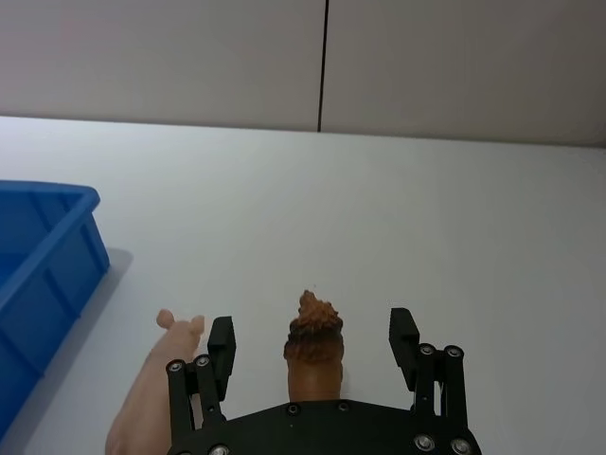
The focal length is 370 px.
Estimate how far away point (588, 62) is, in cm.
43.5
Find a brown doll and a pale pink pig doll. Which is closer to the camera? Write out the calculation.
Brown doll: pixel (314, 345), depth ≈ 20.0 cm
Pale pink pig doll: pixel (139, 430), depth ≈ 17.3 cm
Depths: 17.3 < 20.0
Answer: pale pink pig doll
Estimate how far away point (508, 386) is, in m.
0.252
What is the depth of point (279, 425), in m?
0.106
